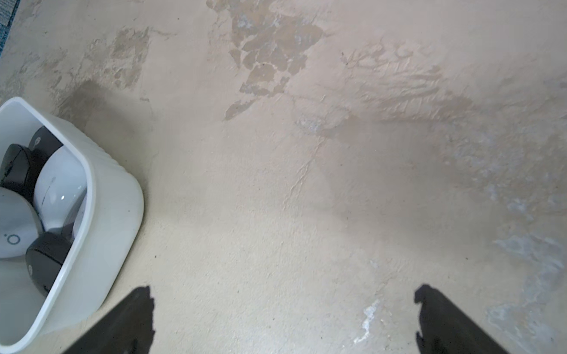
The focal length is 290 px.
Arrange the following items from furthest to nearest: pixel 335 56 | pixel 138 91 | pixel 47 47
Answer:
pixel 47 47 > pixel 138 91 > pixel 335 56

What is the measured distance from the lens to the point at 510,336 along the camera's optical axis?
170mm

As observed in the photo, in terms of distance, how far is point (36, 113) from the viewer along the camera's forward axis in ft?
0.994

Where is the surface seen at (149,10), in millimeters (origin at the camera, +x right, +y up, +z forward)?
(-179, 207, 365)

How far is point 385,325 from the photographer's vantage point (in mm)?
197

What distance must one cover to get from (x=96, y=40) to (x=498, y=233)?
0.513m

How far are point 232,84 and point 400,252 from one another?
20.4 centimetres

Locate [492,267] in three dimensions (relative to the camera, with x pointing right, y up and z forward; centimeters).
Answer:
(12.4, -4.9, 17.7)

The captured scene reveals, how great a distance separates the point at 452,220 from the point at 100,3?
533 millimetres

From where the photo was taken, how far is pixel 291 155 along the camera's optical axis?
0.798 feet

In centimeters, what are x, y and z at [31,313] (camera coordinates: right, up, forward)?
(-24.8, -12.4, 30.1)

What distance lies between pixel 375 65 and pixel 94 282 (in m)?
0.296

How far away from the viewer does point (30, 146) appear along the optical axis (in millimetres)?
363

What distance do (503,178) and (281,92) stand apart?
0.571 feet

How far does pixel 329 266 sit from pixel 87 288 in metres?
0.209

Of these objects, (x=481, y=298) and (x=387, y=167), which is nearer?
(x=481, y=298)

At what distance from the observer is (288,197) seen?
0.239 m

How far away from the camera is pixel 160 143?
0.314m

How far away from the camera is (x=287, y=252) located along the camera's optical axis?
0.232 metres

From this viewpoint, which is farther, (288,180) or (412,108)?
(288,180)

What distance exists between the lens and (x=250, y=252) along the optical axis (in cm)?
24.5

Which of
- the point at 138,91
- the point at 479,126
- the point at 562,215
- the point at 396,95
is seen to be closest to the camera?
the point at 562,215

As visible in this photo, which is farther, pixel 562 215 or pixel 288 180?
pixel 288 180
